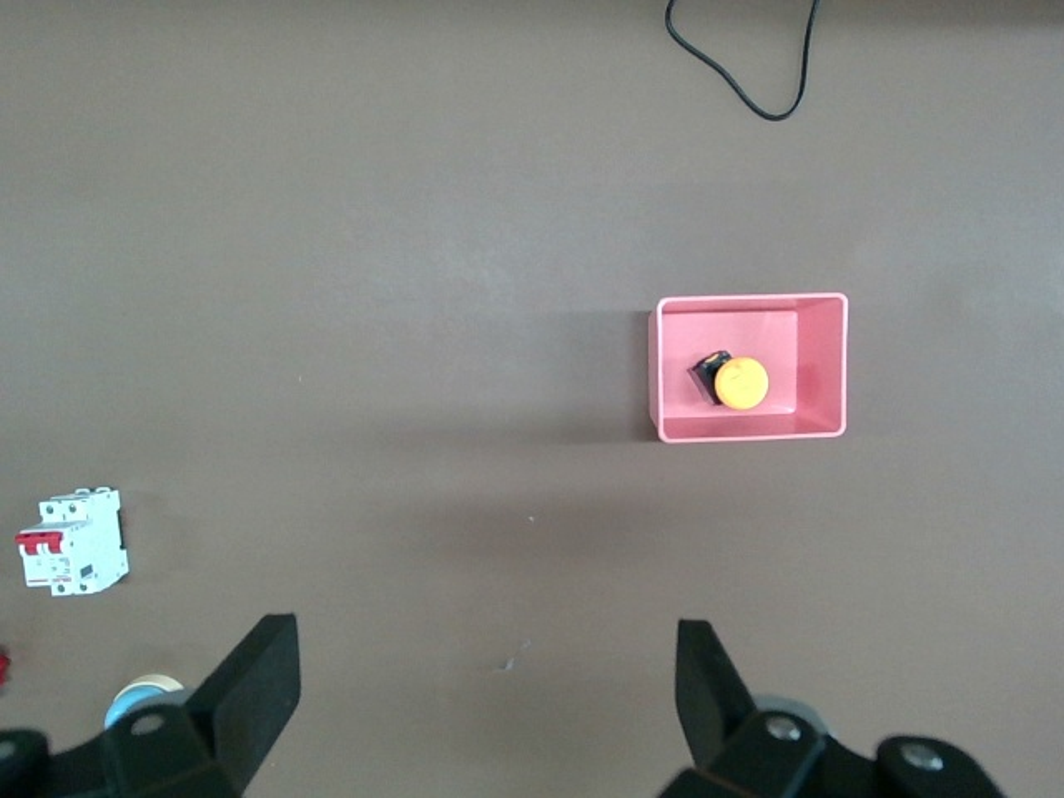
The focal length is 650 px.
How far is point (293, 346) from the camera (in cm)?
53.8
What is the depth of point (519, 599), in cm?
56.6
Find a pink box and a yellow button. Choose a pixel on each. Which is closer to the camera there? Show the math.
Pink box: pixel (792, 331), depth ≈ 55.1 cm
Yellow button: pixel (740, 383), depth ≈ 47.1 cm
Depths: 47.1 < 55.1
Closer: yellow button
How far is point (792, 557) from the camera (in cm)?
57.2
